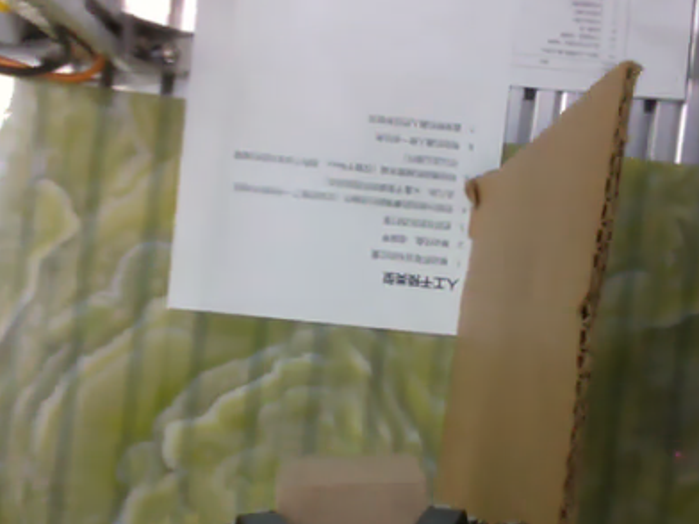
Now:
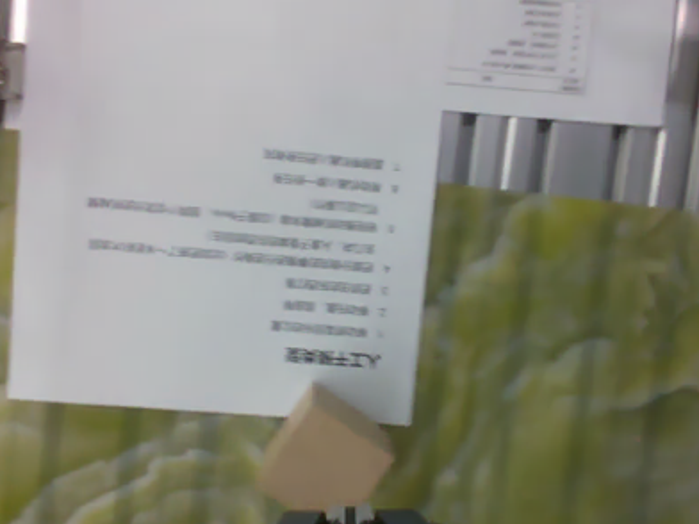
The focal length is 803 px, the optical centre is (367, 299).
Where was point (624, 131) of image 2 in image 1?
[655, 104]
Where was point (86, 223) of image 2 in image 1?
[233, 170]
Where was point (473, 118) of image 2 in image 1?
[533, 93]
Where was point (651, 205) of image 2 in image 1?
[677, 163]
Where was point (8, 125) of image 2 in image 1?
[176, 95]
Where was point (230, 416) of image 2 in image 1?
[339, 326]
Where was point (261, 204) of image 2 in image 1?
[365, 157]
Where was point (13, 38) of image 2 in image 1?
[184, 28]
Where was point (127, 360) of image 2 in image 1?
[259, 280]
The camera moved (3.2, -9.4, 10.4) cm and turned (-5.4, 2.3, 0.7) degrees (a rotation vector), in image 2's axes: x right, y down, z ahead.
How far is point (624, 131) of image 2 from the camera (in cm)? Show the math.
Same point in image 1: (655, 104)
Lens distortion: small
Without the rotation = (655, 104) rotated by (5.4, -2.3, -0.7) degrees = (624, 22)
Parallax in y = 22 - 131 = -109 px
Pixels from centre = 22 - 299 = -277 px
Depth = (focal length * move down - pixels from centre * move ahead) / parallax = (803 * (-9.4) - (-277) * 10.4) / (-109) = (-7548.2 - (-2880.8)) / (-109) = -4667.4 / (-109) = 42.8 cm
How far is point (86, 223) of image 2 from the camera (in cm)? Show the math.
Same point in image 1: (233, 170)
Lens distortion: small
Without the rotation = (233, 170) rotated by (5.4, -2.3, -0.7) degrees = (194, 92)
Parallax in y = 92 - 223 = -131 px
Pixels from centre = 92 - 299 = -207 px
Depth = (focal length * move down - pixels from centre * move ahead) / parallax = (803 * (-9.4) - (-207) * 10.4) / (-131) = (-7548.2 - (-2152.8)) / (-131) = -5395.4 / (-131) = 41.2 cm
